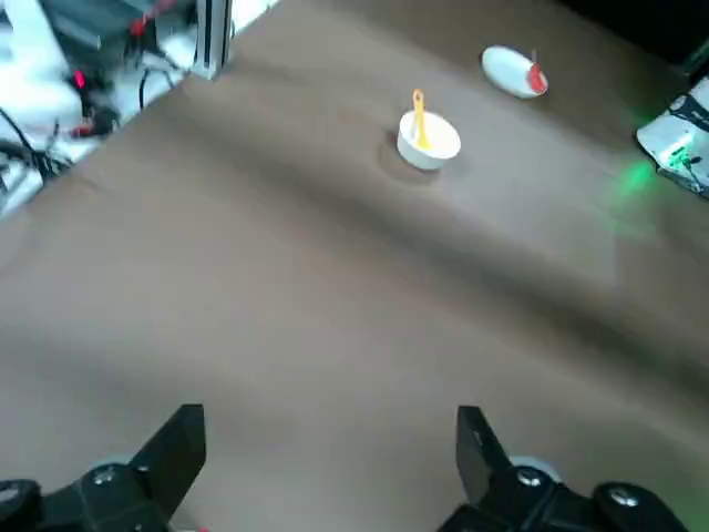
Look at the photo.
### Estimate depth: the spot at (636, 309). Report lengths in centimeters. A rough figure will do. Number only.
76

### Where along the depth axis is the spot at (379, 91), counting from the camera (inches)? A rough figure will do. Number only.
35

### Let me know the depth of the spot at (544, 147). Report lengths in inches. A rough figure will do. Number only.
38

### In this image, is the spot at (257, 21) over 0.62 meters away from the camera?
yes

